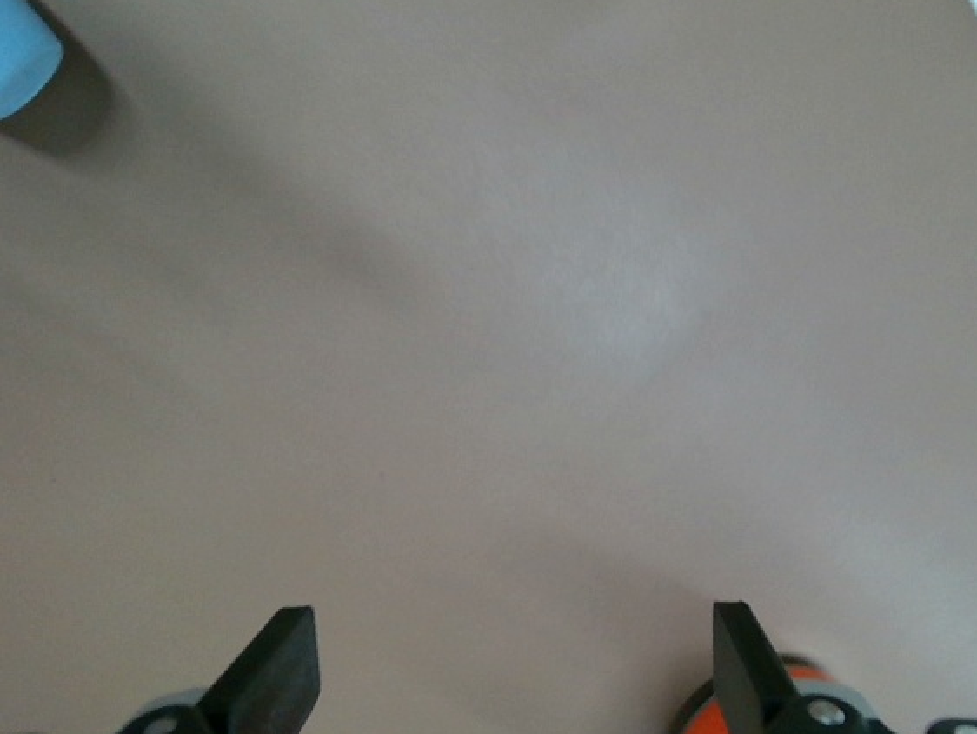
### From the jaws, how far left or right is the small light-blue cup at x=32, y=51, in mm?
234 mm to the left

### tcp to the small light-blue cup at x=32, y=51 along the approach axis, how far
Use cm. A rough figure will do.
17 cm

